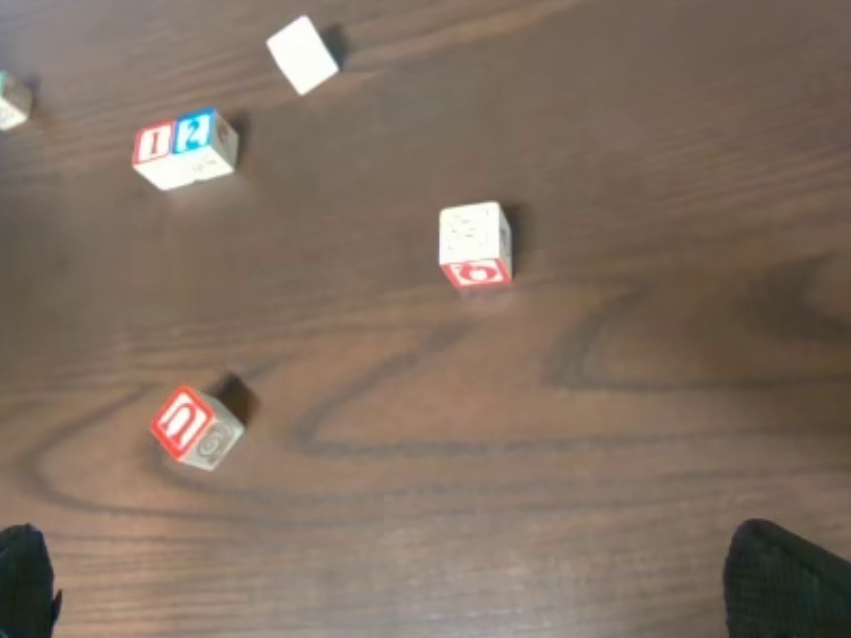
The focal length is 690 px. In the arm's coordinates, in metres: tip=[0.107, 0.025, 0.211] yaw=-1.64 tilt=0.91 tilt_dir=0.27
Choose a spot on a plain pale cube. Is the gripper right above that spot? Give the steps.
Plain pale cube: pixel (306, 60)
Where the gripper would land: (588, 609)
Error right in the image: about -0.136 m
Error up in the image: about 0.321 m
Image right, in the arm's axes = (cos(yaw), sin(yaw)) = (cos(-1.64), sin(-1.64)) = (-0.069, -0.998)
Image up, in the arm's axes = (-sin(yaw), cos(yaw)) = (0.998, -0.069)
Move = error right * image right + error up * image up = -0.136 * (-0.069, -0.998) + 0.321 * (0.998, -0.069) = (0.330, 0.114) m
Target = tip + move = (0.107, 0.025) + (0.330, 0.114) = (0.437, 0.139) m
Length of the move = sqrt(0.330^2 + 0.114^2) = 0.349 m
Lined up (within 0.02 m)? 0.349 >= 0.02, so no
